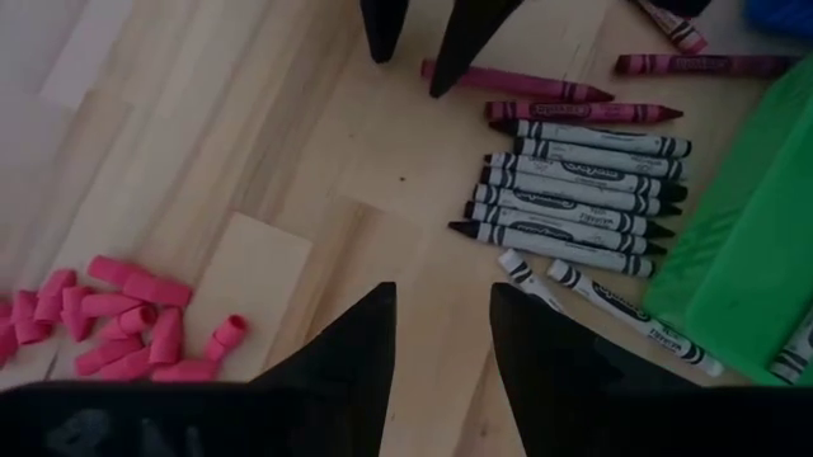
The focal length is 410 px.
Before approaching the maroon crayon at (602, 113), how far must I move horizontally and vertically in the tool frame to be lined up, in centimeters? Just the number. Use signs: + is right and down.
[+8.0, -4.2]
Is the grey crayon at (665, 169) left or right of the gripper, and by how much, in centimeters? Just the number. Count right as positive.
+10.6
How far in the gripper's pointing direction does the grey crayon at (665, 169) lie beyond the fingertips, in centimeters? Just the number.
8.8
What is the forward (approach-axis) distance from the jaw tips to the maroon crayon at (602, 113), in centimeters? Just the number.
10.2
